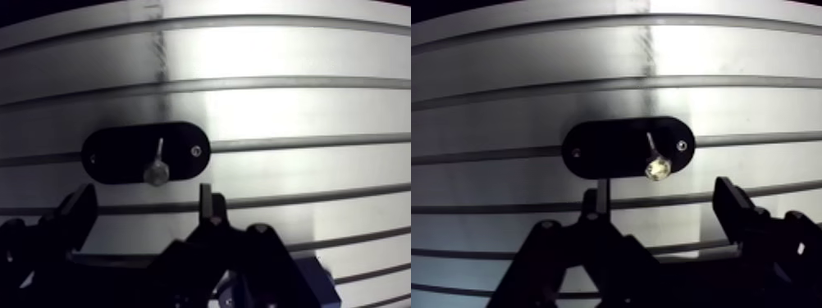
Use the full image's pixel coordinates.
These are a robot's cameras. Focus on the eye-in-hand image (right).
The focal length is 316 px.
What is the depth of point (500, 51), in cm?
23.0
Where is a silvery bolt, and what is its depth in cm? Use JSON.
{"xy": [655, 162], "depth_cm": 19.9}
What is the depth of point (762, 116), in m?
0.245
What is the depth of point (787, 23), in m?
0.228
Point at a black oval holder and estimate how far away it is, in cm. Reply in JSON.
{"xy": [615, 149], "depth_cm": 24.2}
